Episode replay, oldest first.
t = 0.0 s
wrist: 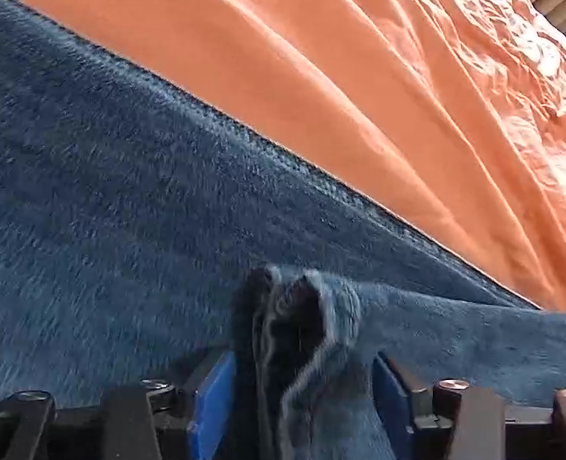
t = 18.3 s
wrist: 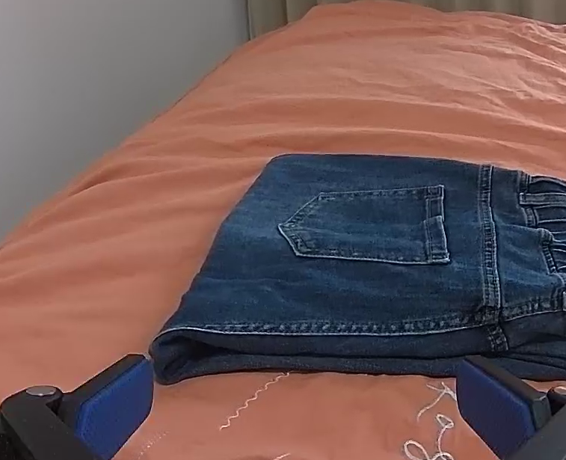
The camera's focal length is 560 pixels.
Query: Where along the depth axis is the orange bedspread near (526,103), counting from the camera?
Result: 72.7 cm.
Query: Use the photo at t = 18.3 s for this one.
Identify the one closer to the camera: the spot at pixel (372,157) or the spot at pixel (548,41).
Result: The spot at pixel (372,157).
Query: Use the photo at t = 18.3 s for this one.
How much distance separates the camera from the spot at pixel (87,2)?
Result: 115.9 cm.
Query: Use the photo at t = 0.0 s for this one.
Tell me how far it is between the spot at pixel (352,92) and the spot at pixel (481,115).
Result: 15.4 cm.
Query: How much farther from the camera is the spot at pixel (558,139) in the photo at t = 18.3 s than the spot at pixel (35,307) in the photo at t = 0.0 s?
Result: 51.4 cm.
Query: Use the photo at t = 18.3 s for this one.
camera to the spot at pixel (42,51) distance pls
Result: 105.9 cm.
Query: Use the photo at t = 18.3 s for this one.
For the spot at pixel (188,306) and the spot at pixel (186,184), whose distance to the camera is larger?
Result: The spot at pixel (186,184).
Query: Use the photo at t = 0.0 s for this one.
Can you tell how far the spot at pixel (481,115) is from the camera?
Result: 39.5 cm.
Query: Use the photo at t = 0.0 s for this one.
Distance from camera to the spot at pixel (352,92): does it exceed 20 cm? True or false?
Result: True.
